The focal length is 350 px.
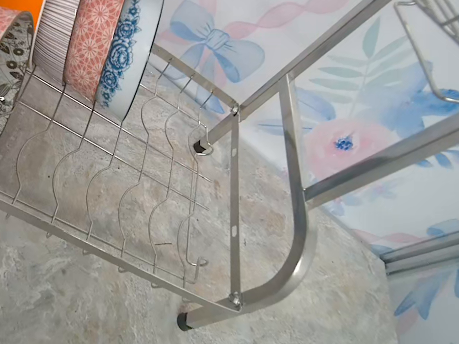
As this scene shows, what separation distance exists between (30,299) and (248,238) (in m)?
0.306

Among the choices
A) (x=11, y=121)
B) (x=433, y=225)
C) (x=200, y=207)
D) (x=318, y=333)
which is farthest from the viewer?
(x=433, y=225)

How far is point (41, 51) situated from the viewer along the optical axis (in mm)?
263

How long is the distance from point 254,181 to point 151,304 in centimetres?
27.7

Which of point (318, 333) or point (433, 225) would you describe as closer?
point (318, 333)

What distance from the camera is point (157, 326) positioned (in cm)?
33.6

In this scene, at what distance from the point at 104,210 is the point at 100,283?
0.073 meters

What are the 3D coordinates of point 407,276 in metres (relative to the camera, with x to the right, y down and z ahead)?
(0.294, 0.177, 0.763)

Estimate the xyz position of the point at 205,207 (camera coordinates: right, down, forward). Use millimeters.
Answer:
(-34, 43, 465)

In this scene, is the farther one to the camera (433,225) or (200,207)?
(433,225)

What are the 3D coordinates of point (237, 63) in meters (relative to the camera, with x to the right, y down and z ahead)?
(0.006, -0.151, 0.552)

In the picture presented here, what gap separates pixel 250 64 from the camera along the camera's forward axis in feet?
1.814

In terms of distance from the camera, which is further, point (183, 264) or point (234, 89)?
point (234, 89)

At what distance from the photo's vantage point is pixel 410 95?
578 mm

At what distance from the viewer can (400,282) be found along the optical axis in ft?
2.498

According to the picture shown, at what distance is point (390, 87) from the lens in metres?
0.571

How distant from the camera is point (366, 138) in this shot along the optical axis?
62.8 cm

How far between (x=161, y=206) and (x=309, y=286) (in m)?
0.255

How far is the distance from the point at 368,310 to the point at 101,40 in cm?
55.3

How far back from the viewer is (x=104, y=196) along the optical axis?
0.354 meters

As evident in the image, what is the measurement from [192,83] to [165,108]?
92 millimetres

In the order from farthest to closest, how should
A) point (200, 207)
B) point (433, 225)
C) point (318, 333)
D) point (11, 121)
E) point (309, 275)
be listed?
point (433, 225)
point (309, 275)
point (318, 333)
point (200, 207)
point (11, 121)

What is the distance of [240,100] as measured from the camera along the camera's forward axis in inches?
23.21
